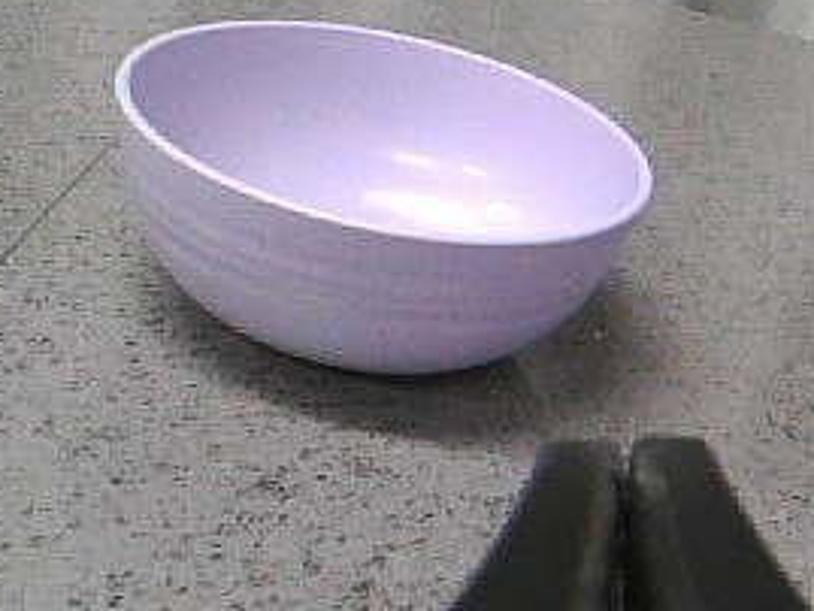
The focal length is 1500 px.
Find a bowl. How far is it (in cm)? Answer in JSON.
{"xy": [400, 261], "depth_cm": 32.9}
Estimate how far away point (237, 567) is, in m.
0.306
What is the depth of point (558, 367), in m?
0.412
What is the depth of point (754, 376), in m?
0.438
